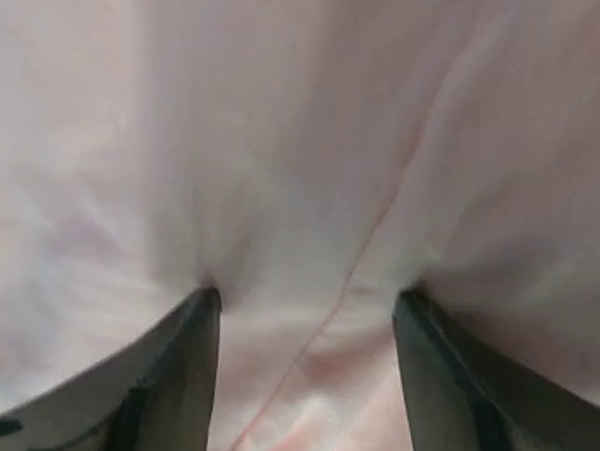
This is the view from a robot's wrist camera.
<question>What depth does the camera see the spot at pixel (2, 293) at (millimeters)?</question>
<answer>183mm</answer>
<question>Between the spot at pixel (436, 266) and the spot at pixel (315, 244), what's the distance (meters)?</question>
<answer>0.026m</answer>
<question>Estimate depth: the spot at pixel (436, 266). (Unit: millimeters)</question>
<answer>134mm</answer>
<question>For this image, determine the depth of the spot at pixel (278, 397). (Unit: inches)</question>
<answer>6.6in</answer>
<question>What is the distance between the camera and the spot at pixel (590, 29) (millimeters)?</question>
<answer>101mm</answer>
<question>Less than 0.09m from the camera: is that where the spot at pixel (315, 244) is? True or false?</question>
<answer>false</answer>
